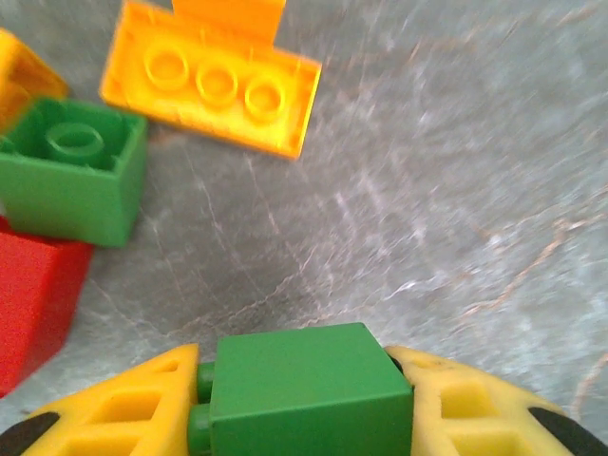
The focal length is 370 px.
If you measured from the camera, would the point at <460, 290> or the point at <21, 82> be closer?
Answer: point at <21, 82>
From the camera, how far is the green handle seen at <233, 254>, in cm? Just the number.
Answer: green handle not found
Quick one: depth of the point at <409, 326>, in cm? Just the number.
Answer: 15.0
